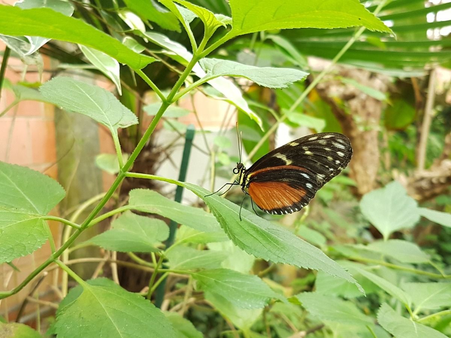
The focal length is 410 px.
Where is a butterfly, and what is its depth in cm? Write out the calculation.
Position in the image: (294, 172)
Edges: (220, 189), (350, 144)
Size in the image = √((350 - 220)² + (189 - 144)²) = 138 px
Real size ≈ 5.0 cm
Distance = focal length × real size / size in the image = 410 × 5.0 / 138 = 14.9 cm
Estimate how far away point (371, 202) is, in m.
0.217
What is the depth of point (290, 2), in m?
0.085
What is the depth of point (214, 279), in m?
0.131
